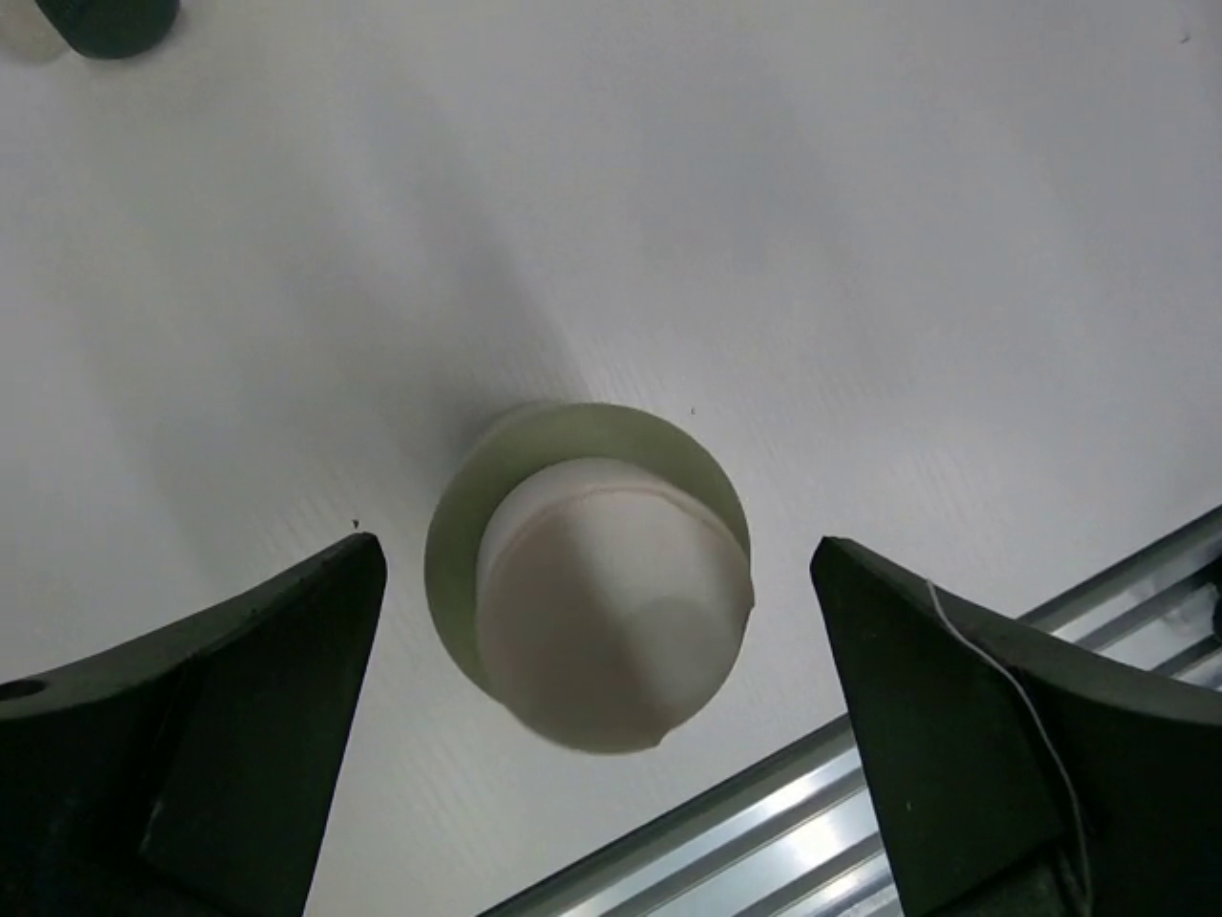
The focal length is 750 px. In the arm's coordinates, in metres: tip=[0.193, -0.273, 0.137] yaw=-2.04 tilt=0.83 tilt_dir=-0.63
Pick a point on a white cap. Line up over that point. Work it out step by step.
White cap: at (590, 602)
Where the gripper would land: (604, 562)
Gap right in the picture: about -0.007 m
Gap up in the picture: about -0.001 m
Picture right, in the arm's axes = (cos(yaw), sin(yaw)) = (cos(-2.04), sin(-2.04)) = (-0.452, -0.892)
Picture up, in the arm's axes = (-sin(yaw), cos(yaw)) = (0.892, -0.452)
Move = gap right * picture right + gap up * picture up = -0.007 * (-0.452, -0.892) + (-0.001) * (0.892, -0.452) = (0.002, 0.007) m
Goal = tip + move = (0.193, -0.273) + (0.002, 0.007) = (0.195, -0.266) m
Distance to move = sqrt(0.002^2 + 0.007^2) = 0.007 m
Lined up before moving (within 0.02 m)? 0.007 < 0.02, so yes
